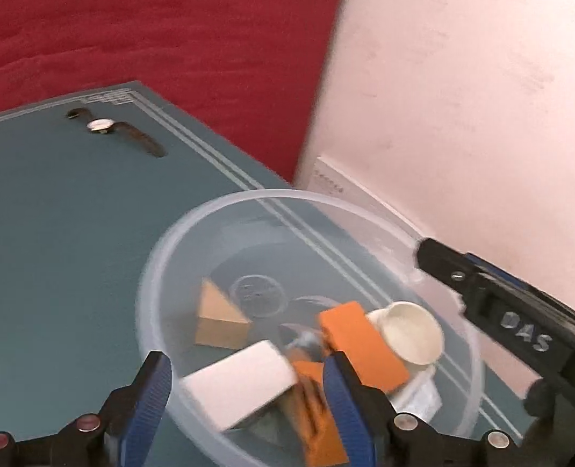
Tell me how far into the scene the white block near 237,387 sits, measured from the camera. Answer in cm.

About 13.7 cm.

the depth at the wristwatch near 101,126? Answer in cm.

About 33.9 cm.

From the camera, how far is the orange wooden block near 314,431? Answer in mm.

About 134 mm.

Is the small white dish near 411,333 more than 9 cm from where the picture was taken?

Yes.

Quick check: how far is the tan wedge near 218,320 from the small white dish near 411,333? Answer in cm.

About 13.3 cm.

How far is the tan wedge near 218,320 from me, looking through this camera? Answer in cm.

About 16.4 cm.

